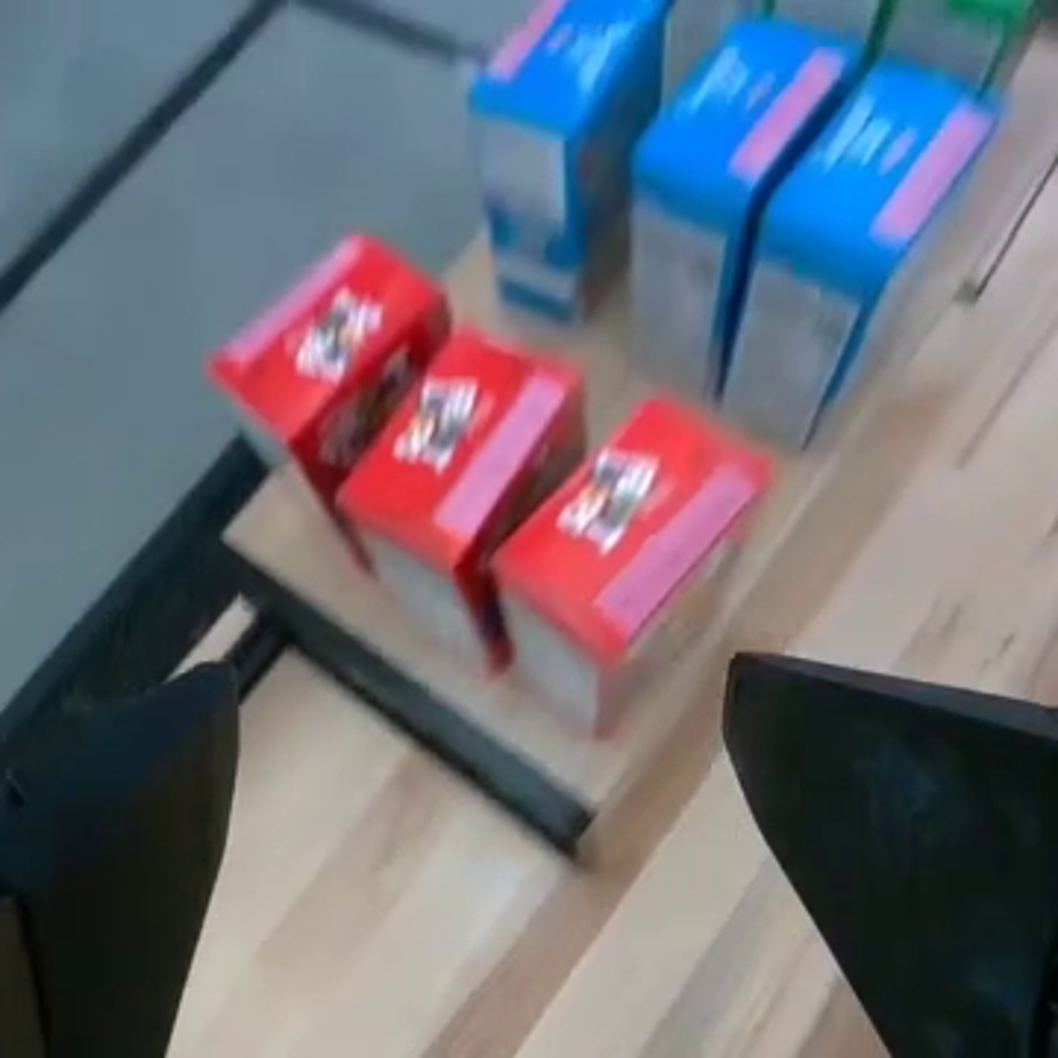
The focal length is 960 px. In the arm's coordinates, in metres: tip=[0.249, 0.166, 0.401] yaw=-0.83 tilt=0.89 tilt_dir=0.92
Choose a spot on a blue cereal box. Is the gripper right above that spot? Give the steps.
Blue cereal box: pixel (718, 148)
Going straight down, the gripper lands at: (602, 996)
Gap right in the picture ≈ 0.071 m
Gap up in the picture ≈ 0.221 m
Picture right, in the arm's axes = (cos(yaw), sin(yaw)) = (cos(-0.83), sin(-0.83)) = (0.675, -0.738)
Picture up, in the arm's axes = (-sin(yaw), cos(yaw)) = (0.738, 0.675)
Move = gap right × picture right + gap up × picture up = 0.071 × (0.675, -0.738) + 0.221 × (0.738, 0.675) = (0.211, 0.097) m
New position = tip + move = (0.249, 0.166) + (0.211, 0.097) = (0.460, 0.263) m
Distance to move = √(0.211² + 0.097²) = 0.232 m
Lined up (within 0.02 m)? 0.232 ≥ 0.02, so no
